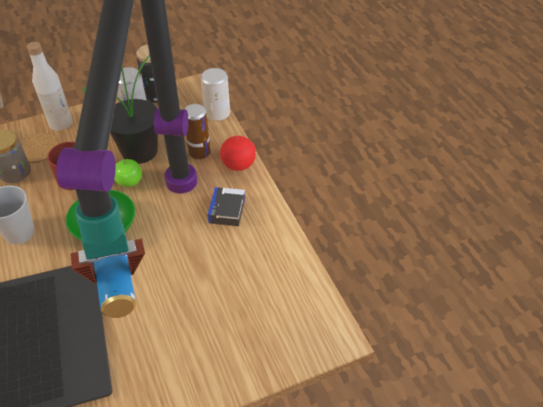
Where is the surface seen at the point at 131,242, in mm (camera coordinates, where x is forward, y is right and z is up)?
(936, -217, -61)

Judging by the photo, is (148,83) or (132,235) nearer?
(132,235)

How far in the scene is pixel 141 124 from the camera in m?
1.372

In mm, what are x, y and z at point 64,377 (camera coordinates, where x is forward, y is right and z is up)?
(1075, -368, -311)

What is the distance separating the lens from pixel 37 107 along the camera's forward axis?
9.905 feet

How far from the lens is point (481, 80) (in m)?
3.138

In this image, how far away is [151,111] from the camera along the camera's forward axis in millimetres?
1401

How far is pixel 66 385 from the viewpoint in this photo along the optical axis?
3.495ft

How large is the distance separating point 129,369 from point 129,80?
0.709 metres

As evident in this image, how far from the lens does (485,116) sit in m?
2.952

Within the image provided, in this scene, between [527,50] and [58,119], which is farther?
[527,50]

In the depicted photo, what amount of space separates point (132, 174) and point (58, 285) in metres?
0.298

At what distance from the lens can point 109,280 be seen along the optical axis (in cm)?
92.6

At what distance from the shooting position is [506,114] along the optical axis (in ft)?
9.709

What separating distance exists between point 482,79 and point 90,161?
109.35 inches

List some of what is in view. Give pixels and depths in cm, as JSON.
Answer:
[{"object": "can", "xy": [114, 287], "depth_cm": 91.6}, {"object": "coaster", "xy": [38, 146], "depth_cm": 148.3}]

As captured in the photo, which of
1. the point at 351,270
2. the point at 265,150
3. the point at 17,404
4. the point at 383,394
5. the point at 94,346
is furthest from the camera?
the point at 265,150

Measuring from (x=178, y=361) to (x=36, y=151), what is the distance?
68.6cm
